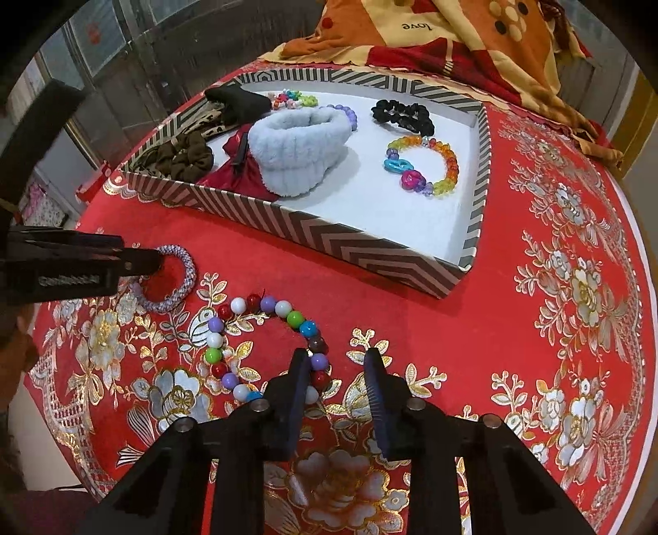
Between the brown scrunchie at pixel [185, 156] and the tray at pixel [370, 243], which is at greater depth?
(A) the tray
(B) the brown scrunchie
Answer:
(B) the brown scrunchie
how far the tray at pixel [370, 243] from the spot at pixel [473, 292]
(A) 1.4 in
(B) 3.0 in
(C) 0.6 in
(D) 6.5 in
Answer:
(B) 3.0 in
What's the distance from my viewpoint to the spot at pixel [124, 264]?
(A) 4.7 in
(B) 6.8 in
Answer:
(A) 4.7 in
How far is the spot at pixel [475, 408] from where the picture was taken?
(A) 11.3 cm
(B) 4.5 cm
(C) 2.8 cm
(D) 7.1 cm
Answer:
(A) 11.3 cm
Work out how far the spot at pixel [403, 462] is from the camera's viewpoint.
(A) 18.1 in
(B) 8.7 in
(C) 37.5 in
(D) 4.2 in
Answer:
(D) 4.2 in
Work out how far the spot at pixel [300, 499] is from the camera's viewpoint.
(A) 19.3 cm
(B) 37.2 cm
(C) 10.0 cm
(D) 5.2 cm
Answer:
(C) 10.0 cm
